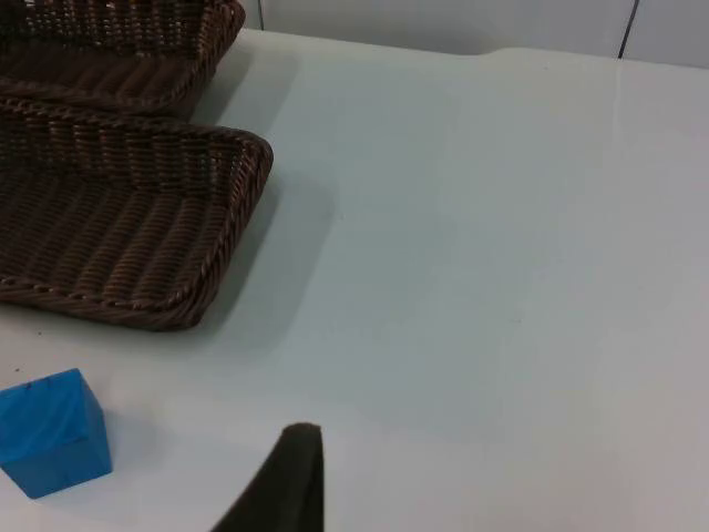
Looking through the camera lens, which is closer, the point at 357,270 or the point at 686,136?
the point at 357,270

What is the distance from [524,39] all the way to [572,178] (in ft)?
0.699

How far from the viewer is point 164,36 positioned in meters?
0.685

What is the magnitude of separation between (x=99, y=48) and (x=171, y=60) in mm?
80

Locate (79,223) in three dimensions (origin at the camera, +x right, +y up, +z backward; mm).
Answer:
(-217, 49, -539)

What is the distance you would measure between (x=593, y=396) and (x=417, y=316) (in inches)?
5.09

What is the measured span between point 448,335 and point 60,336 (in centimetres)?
27.5

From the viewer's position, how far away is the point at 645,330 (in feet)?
1.571

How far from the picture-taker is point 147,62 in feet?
2.239

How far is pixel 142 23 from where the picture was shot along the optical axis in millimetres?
684

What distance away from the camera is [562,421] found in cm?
43.4

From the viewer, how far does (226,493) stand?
15.98 inches

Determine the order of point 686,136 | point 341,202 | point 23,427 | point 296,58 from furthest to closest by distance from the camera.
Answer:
point 296,58 → point 686,136 → point 341,202 → point 23,427

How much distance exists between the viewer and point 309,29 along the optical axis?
0.768 metres

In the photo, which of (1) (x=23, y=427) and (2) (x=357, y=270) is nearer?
(1) (x=23, y=427)

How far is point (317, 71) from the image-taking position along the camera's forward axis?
69.8 cm

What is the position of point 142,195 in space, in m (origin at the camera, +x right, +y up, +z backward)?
(-0.174, 0.074, -0.561)

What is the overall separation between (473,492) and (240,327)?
0.197m

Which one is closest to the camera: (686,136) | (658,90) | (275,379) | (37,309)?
(275,379)

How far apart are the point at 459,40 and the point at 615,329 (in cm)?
39.7

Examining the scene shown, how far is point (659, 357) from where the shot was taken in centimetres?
46.4

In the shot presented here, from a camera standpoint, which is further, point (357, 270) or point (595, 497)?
point (357, 270)

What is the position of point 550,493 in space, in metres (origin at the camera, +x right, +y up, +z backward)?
(0.117, -0.124, -0.403)
